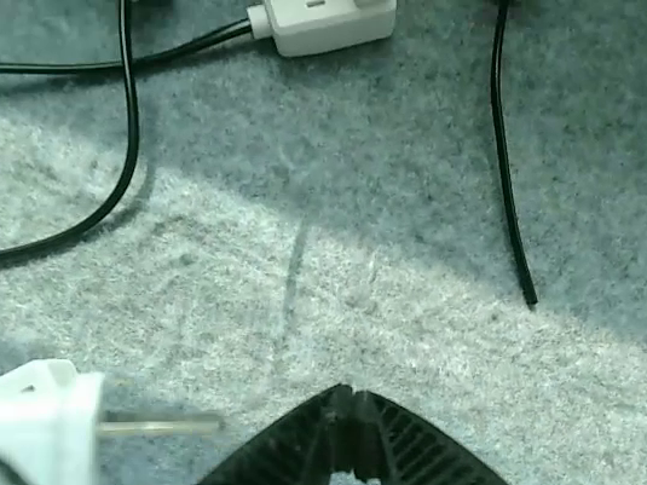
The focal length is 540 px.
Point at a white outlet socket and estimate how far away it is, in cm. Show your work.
Position in the image: (321, 21)
Opposite edges: (252, 29), (393, 29)
Apparent size = 393 - 252 = 141 px
Real size ≈ 5.5 cm
Distance = focal length · real size / apparent size = 540 · 5.5 / 141 = 21.1 cm
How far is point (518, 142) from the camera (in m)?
0.230
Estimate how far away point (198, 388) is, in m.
0.197
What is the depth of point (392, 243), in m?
0.215
